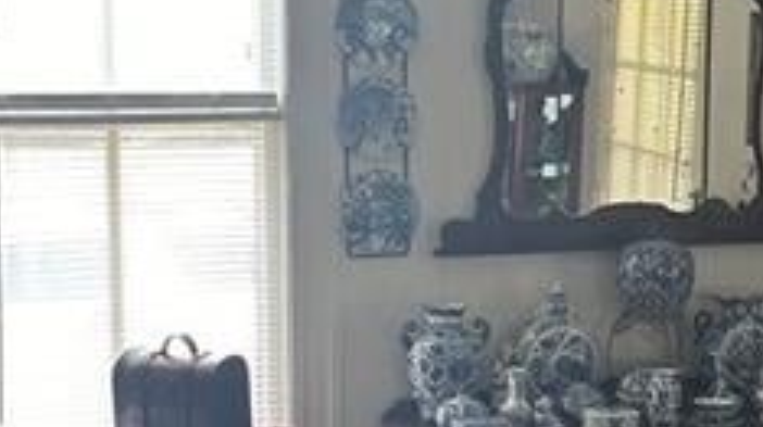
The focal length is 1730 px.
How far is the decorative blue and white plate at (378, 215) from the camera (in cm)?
426.2
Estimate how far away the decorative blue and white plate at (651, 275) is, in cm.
441.8
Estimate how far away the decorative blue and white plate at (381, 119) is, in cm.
422.3
